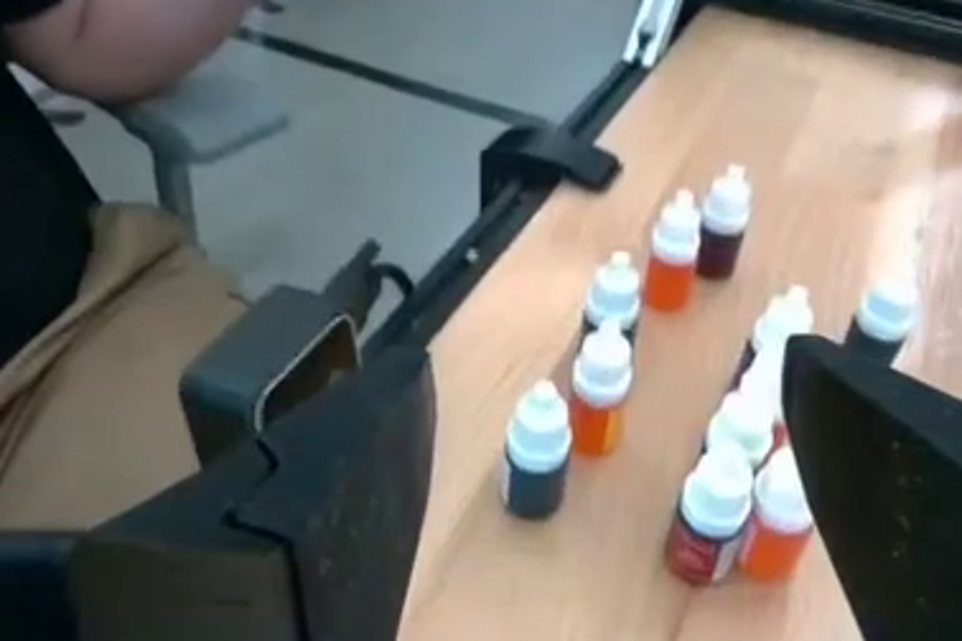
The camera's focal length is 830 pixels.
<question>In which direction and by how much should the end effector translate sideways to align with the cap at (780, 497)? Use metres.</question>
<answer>Probably 0.053 m right.</answer>
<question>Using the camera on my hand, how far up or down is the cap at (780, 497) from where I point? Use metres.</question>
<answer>Jog 0.086 m down.</answer>
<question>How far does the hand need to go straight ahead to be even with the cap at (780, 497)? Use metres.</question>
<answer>Around 0.080 m to go.</answer>
